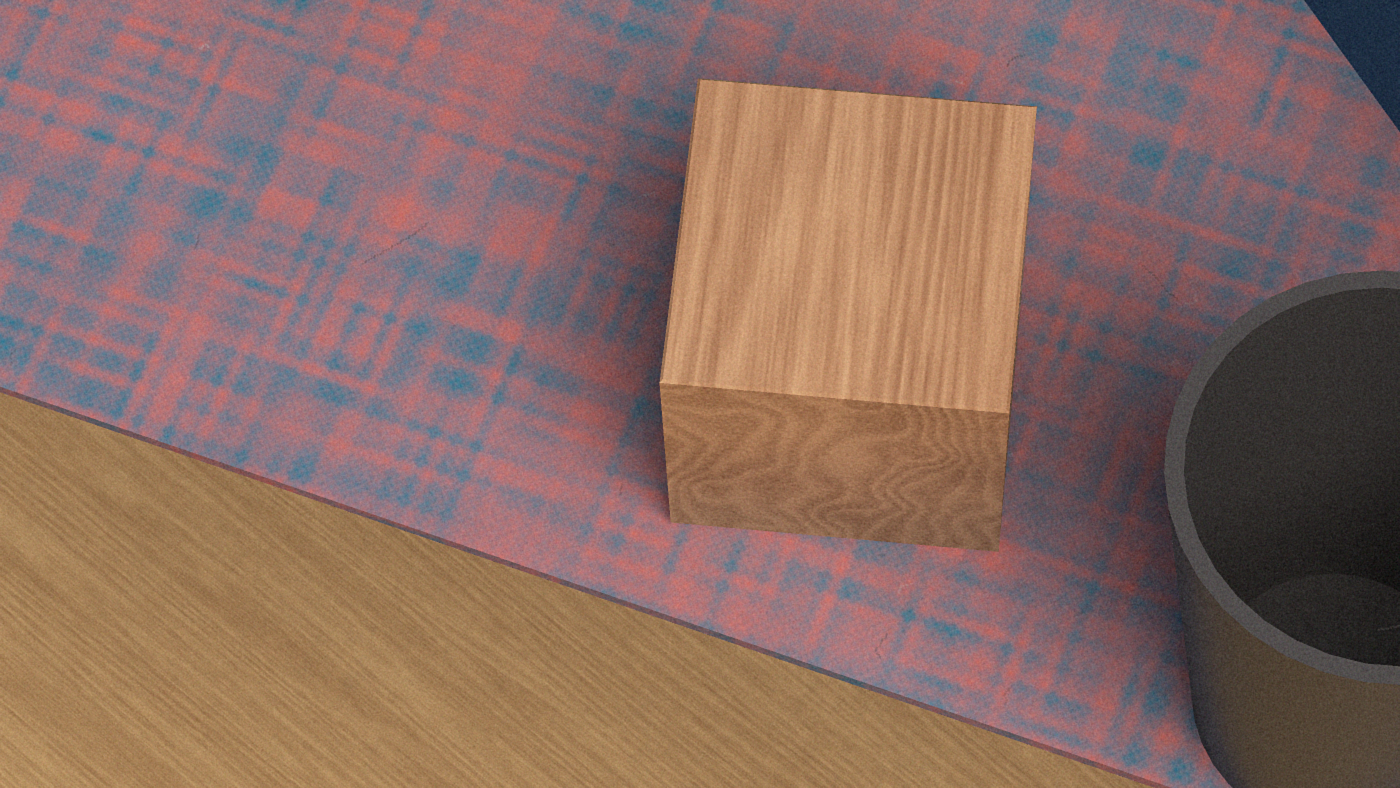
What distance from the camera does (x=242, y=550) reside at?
160.6 centimetres

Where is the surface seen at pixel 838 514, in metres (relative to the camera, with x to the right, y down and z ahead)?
(0.024, 0.021, 0.802)

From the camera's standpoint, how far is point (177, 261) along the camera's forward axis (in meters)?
0.838

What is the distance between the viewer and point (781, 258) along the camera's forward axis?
2.528 ft

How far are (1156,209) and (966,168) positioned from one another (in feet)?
0.233

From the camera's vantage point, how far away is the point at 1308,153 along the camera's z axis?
0.841 meters

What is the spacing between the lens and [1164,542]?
809mm

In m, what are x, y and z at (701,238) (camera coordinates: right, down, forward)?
(0.000, -0.026, 0.772)

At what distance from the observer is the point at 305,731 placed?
5.174ft

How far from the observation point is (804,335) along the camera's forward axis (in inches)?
30.09

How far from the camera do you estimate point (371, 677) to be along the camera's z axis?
1.585 metres

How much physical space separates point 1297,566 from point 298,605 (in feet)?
2.742

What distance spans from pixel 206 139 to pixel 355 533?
2.514 ft

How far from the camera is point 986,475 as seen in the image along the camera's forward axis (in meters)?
0.780

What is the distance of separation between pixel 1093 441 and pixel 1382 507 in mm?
59

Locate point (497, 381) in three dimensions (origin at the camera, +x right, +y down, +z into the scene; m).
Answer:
(-0.036, -0.002, 0.826)

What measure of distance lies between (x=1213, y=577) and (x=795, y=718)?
87.3 cm

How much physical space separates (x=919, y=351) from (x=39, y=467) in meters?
0.900
